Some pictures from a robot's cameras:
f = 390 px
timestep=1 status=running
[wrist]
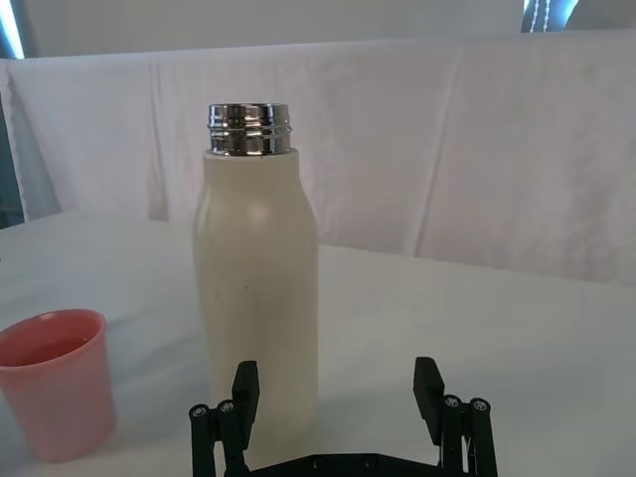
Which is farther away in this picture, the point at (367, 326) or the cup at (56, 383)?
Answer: The point at (367, 326)
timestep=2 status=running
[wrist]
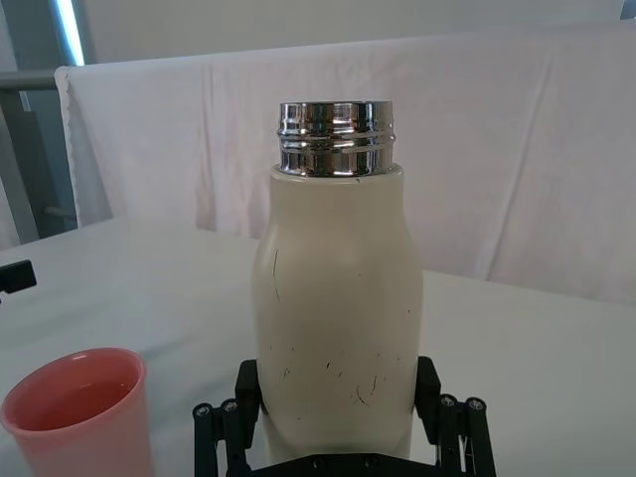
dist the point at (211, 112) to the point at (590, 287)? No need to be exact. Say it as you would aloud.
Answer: Sixty-five centimetres
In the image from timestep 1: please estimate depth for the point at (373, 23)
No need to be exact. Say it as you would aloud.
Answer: Seventy-six centimetres
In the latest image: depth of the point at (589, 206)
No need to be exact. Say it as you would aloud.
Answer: Forty-seven centimetres
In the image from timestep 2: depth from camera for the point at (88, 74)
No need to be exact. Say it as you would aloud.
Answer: Eighty-two centimetres
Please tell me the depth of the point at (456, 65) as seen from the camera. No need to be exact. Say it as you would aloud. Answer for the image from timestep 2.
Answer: Forty-nine centimetres
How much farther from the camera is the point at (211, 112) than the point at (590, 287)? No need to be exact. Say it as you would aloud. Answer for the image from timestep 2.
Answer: Twenty-two centimetres
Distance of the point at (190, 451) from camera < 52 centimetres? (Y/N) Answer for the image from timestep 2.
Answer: Y
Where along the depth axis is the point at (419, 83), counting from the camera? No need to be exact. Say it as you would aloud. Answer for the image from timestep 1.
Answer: Fifty-five centimetres
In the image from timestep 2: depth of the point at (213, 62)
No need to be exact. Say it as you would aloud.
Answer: Sixty-eight centimetres
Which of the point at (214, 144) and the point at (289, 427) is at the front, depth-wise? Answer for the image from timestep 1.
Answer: The point at (214, 144)
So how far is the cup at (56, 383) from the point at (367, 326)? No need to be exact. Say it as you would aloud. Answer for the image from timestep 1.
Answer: Twenty-seven centimetres
